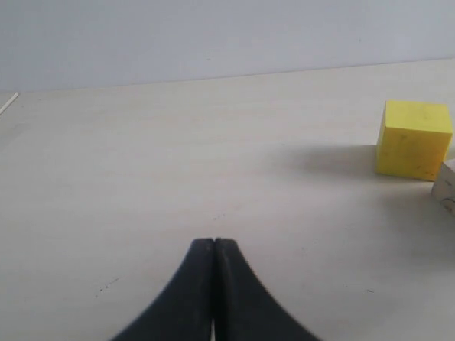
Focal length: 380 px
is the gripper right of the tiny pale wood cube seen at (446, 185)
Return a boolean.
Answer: False
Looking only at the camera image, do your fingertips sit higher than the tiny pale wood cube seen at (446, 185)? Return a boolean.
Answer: False.
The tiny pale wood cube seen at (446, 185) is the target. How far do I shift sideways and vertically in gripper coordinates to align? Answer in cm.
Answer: Go 21.6 centimetres right and 6.9 centimetres down.
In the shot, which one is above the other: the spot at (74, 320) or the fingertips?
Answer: The fingertips appear above the spot at (74, 320) in the shot.
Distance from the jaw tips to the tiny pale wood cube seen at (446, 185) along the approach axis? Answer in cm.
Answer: Roughly 22.5 centimetres ahead of the tips.
